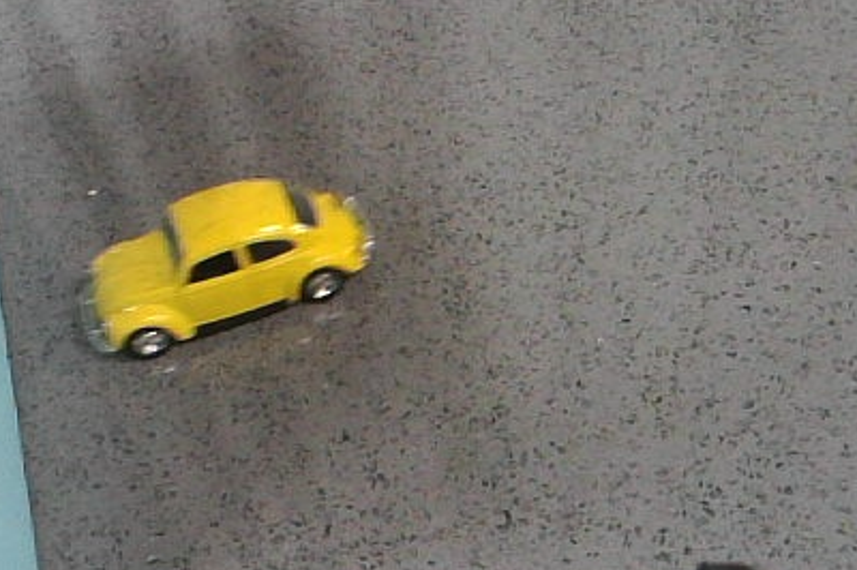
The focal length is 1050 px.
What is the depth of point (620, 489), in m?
0.34
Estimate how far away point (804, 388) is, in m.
0.36
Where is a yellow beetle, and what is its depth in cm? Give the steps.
Pixel: (243, 247)
Edge pixels: (199, 194), (239, 316)
Span in pixels = √((239 - 199)² + (316 - 194)²) = 128 px
Physical span ≈ 4.7 cm
Distance = focal length × physical span / span in pixels = 1050 × 4.7 / 128 = 38.6 cm
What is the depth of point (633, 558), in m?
0.33
